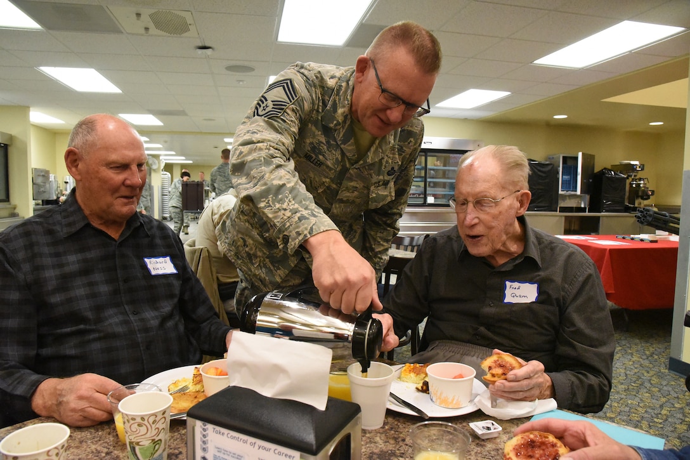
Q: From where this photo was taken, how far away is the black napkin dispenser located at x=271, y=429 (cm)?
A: 66.9
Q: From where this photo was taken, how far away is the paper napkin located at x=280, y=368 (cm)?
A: 72.3
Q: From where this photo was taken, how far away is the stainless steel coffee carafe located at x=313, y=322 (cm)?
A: 79.7
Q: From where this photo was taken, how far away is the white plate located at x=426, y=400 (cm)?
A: 103.9
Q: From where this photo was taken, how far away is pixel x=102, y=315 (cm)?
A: 131.6
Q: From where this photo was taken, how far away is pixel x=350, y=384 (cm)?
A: 90.7
